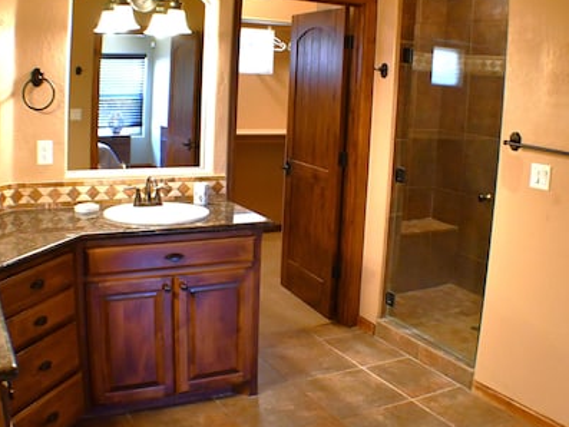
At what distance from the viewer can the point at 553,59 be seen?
2.72m

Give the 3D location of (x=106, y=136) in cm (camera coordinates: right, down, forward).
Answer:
(-92, -40, 342)

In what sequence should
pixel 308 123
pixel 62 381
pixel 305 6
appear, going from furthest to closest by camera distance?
1. pixel 305 6
2. pixel 308 123
3. pixel 62 381

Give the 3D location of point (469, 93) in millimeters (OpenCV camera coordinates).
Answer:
(1306, -845, 4503)

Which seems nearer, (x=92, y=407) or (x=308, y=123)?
(x=92, y=407)

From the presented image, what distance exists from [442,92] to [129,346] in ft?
9.24

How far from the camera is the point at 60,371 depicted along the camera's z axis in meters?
2.65

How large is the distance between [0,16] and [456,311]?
3.16 meters

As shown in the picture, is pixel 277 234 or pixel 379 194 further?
pixel 277 234

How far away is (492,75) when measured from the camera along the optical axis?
4368 millimetres

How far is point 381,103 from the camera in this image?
3.78 m

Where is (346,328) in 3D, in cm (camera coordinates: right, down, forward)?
(39, 72, 406)

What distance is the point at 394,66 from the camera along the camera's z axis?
12.1ft

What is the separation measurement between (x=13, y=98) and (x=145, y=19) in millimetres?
822

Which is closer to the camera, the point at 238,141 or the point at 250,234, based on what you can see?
the point at 250,234

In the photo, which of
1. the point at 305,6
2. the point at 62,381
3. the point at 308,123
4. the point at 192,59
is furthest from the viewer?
the point at 305,6

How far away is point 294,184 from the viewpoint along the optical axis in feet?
14.8

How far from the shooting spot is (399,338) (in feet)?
12.4

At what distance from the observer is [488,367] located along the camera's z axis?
317cm

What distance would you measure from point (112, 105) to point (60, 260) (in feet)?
3.74

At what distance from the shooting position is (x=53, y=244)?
98.6 inches

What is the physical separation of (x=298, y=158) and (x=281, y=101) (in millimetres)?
1866

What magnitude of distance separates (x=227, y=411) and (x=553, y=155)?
1.85 m
